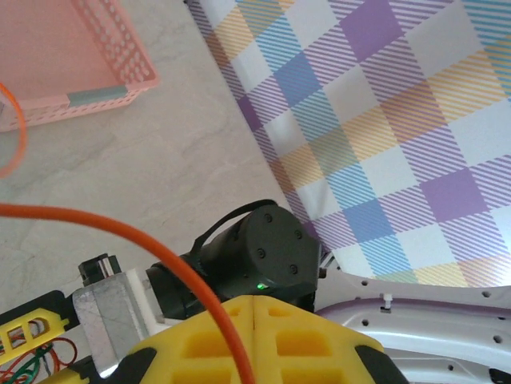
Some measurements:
Query: What's the camera depth reading for the surface at 424,239 (cm)?
Result: Roughly 65.0 centimeters
Query: quick check: the pink basket located at 103,96 or the surface at 414,300 closer to cam?
Result: The surface at 414,300
Query: distance camera the surface at 489,279
(in cm)
Result: Roughly 60.8 centimeters
Query: Between the surface at 489,279 and the pink basket located at 103,96, what's the distance (cm)?
Result: Roughly 73.9 centimeters
